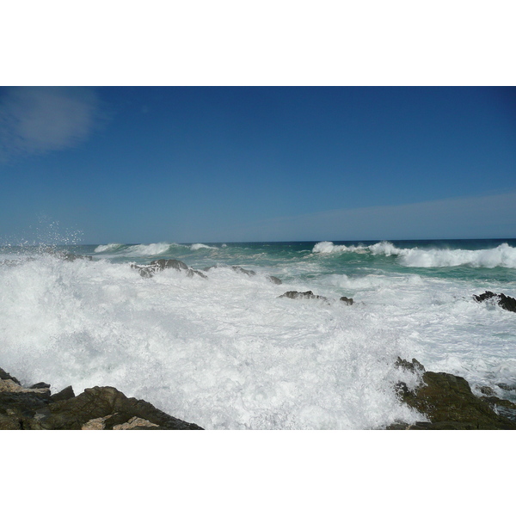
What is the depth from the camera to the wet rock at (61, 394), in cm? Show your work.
Edge pixels: (51, 399), (73, 390)
Physical span parallel to the image plane ≈ 26.9 cm
Apparent span = √((73 − 51)² + (399 − 390)²) = 24 px
Focal length ≈ 290 px
Distance from the camera = focal length × physical span / apparent span = 290 × 26.9 / 24 = 325.0 cm
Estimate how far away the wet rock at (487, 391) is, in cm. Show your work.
Edge pixels: (480, 392), (494, 392)
Physical span parallel to the image plane ≈ 18.7 cm
Apparent span = 494 − 480 = 14 px
Distance from the camera = focal length × physical span / apparent span = 290 × 18.7 / 14 = 387.4 cm
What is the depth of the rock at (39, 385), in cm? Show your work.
Edge pixels: (30, 386), (50, 386)
Physical span parallel to the image plane ≈ 24.6 cm
Apparent span = 50 − 30 = 20 px
Distance from the camera = focal length × physical span / apparent span = 290 × 24.6 / 20 = 356.7 cm
